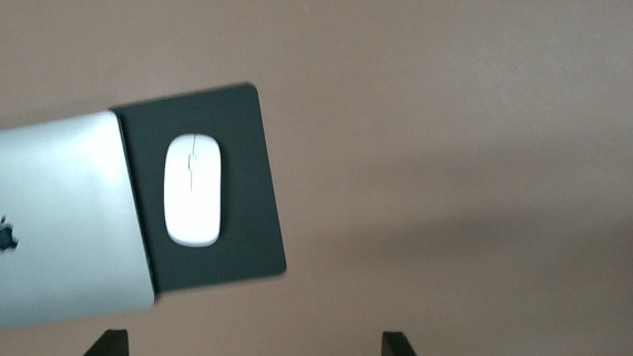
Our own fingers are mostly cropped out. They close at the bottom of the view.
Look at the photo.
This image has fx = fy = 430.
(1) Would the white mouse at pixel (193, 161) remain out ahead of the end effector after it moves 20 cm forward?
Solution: yes
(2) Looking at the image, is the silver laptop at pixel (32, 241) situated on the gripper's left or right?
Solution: left
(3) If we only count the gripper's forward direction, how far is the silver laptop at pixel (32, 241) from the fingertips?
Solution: 29.4 cm
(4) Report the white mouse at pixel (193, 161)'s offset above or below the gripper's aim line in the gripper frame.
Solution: up: 6.8 cm
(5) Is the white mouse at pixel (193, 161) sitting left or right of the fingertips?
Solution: left
